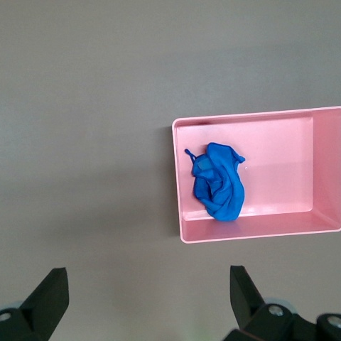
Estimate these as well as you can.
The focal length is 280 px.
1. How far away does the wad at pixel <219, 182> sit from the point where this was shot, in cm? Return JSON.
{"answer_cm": 58.7}
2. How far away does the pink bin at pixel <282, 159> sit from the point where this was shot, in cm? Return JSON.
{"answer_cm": 61.5}
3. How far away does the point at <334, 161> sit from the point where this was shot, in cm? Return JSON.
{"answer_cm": 54.6}
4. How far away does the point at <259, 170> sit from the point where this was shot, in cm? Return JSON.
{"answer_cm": 61.9}
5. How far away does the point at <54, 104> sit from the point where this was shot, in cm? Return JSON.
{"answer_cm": 59.5}
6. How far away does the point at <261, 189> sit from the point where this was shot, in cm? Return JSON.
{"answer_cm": 62.6}
